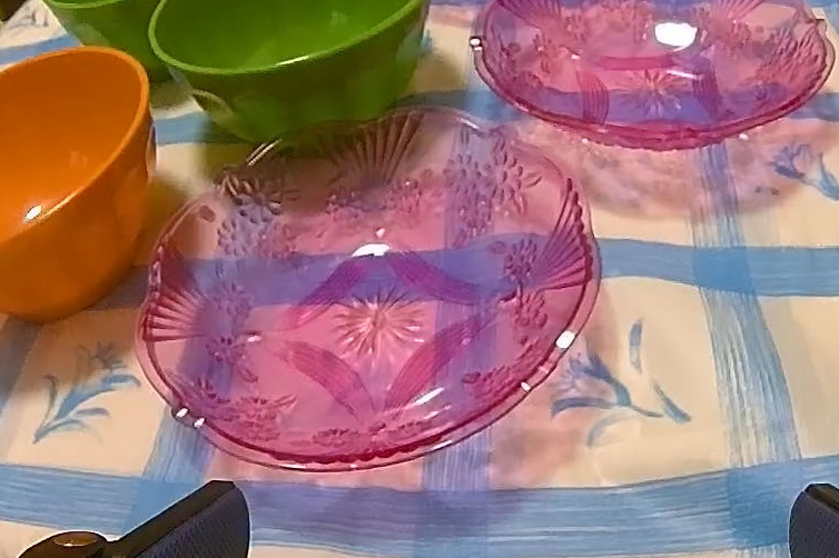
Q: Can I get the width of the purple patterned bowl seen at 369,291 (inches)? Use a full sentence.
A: In reality, the purple patterned bowl seen at 369,291 is 7 in wide.
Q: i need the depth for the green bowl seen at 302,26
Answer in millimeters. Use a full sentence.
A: The distance from the camera to the green bowl seen at 302,26 is 452 mm.
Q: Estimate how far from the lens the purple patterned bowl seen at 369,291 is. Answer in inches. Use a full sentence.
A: The range from the camera to the purple patterned bowl seen at 369,291 is 14 in.
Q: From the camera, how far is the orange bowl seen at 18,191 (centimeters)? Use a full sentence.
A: The camera sees the orange bowl seen at 18,191 at a depth of 39 cm.
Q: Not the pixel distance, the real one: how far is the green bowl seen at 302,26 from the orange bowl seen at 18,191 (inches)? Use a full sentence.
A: Measured point to point, the green bowl seen at 302,26 and the orange bowl seen at 18,191 are 7 in apart.
